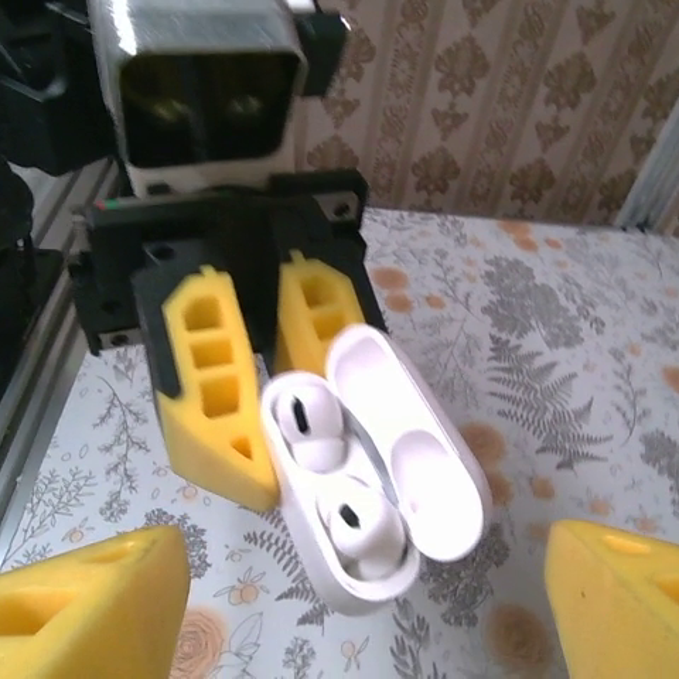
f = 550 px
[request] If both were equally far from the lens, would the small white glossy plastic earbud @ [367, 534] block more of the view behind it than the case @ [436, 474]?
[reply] no
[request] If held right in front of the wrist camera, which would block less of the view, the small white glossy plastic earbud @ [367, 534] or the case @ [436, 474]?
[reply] the small white glossy plastic earbud
